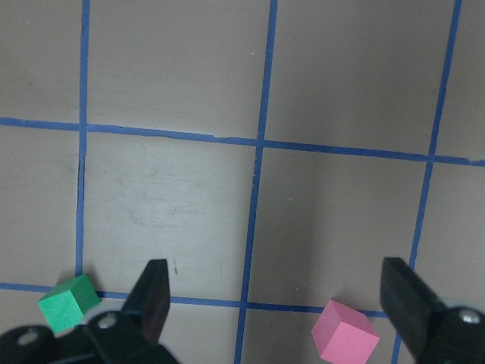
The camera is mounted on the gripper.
Scanning the image like a line of English text, which would you come to first, the pink cube @ column 345, row 337 or the green cube @ column 64, row 305? Format: JSON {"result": "the green cube"}
Working leftmost-first in the camera view, which should be grasped before the other, the pink cube @ column 345, row 337 or the green cube @ column 64, row 305? Format: JSON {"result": "the green cube"}
